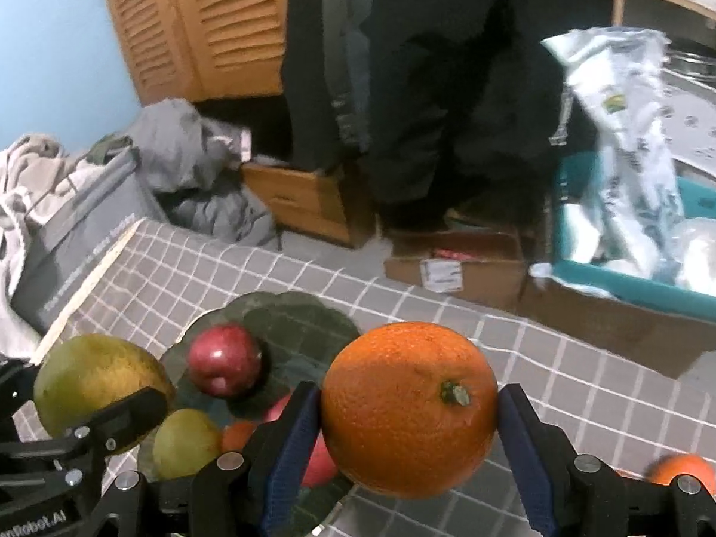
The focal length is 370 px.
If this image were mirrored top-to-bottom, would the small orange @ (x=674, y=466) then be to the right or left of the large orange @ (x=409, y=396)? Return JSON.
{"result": "right"}

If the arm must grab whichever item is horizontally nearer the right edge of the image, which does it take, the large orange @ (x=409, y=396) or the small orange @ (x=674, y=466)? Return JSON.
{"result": "the small orange"}

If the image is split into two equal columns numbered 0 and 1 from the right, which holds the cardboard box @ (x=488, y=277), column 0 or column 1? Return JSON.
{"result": "column 0"}

